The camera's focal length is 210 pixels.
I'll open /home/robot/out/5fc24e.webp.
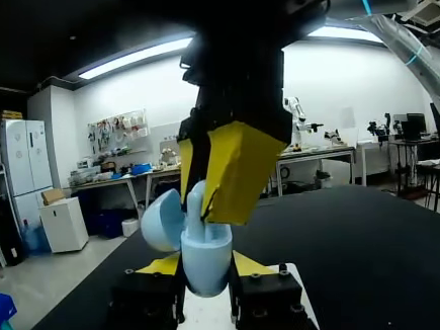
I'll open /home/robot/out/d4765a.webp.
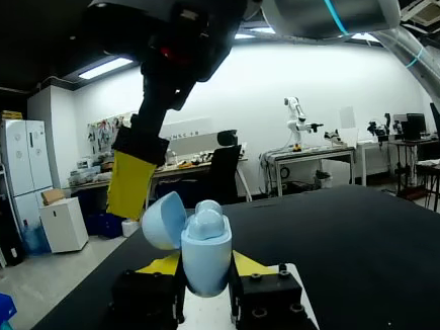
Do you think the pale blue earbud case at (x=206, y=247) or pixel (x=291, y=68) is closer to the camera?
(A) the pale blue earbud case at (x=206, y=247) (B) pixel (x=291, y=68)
(A)
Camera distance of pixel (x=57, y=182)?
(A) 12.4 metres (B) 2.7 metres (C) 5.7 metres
(B)
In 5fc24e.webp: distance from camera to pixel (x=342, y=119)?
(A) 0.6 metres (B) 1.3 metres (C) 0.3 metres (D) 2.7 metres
(D)
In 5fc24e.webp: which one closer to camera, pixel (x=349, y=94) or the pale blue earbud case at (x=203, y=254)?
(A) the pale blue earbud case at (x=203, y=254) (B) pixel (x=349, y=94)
(A)
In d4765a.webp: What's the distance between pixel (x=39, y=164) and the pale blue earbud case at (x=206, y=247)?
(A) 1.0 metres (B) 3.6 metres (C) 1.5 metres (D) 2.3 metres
(B)
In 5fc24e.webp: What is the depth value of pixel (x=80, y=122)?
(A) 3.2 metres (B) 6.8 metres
(A)
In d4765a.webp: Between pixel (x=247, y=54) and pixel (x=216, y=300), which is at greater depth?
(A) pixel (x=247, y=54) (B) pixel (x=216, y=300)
(A)
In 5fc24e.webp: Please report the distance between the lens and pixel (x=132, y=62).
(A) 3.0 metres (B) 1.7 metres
(A)
